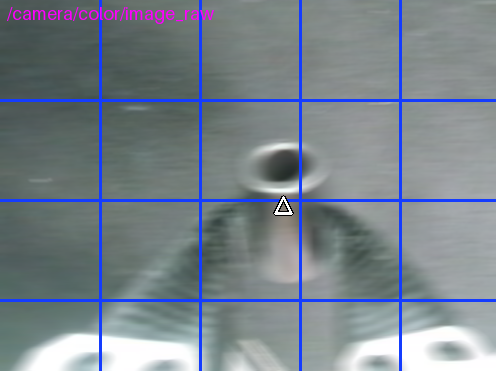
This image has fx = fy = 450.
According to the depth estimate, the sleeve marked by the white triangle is 10.4cm from the camera.
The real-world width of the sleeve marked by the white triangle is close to 1.8cm.
